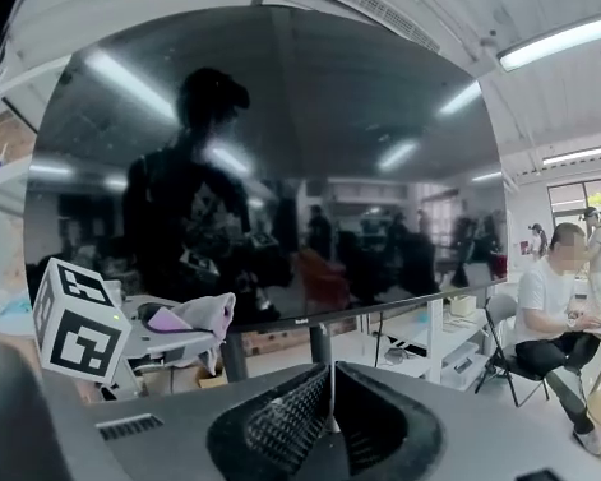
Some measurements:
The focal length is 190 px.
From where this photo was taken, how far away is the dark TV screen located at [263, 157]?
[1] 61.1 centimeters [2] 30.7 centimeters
[2]
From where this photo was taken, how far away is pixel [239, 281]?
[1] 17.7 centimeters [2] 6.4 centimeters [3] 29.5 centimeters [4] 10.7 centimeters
[3]
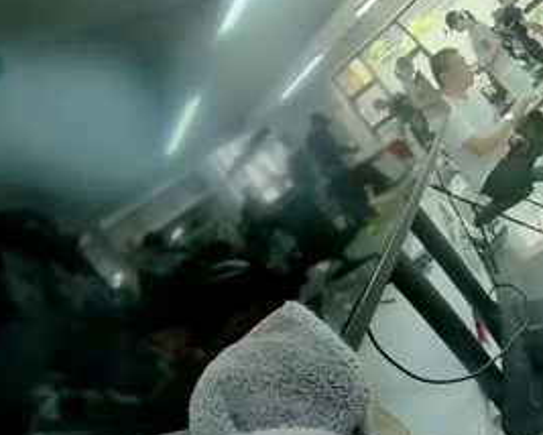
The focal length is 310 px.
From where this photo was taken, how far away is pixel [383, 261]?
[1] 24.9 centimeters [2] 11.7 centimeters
[1]
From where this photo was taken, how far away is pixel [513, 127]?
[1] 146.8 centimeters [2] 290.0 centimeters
[1]
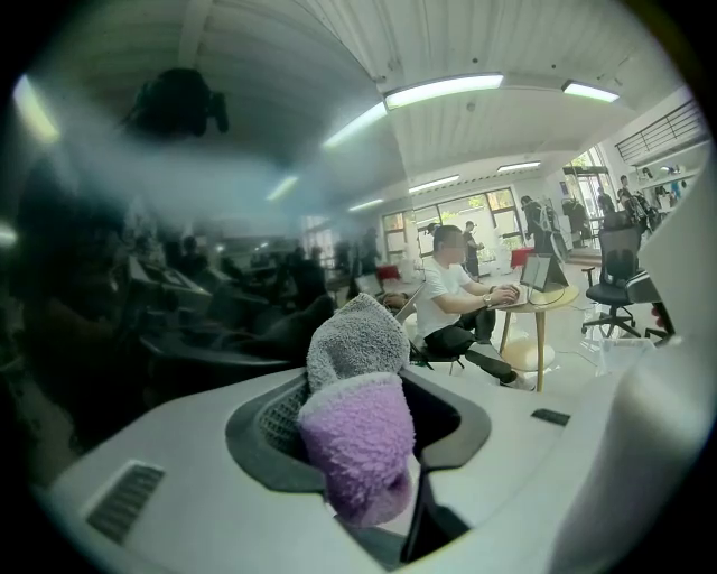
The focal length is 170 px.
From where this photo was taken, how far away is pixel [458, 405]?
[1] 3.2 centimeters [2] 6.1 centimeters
[2]
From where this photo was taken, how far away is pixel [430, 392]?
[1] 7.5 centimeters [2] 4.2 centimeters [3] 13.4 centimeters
[1]
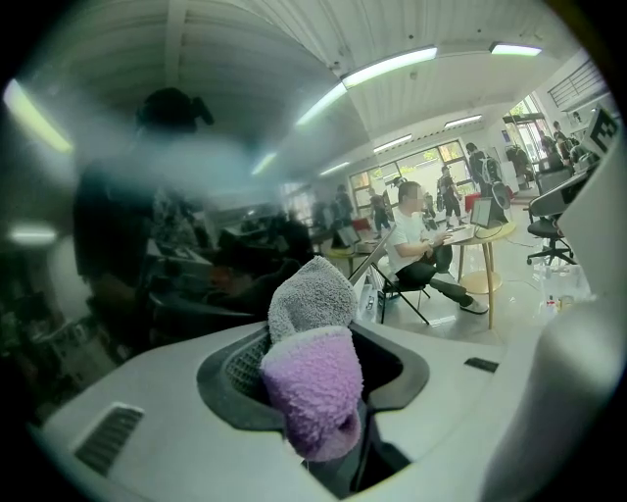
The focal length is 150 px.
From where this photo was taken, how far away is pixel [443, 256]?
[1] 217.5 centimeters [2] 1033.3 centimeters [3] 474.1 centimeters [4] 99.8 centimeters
[4]
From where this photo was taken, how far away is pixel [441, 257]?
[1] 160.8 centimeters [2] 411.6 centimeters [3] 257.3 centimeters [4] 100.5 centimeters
[4]
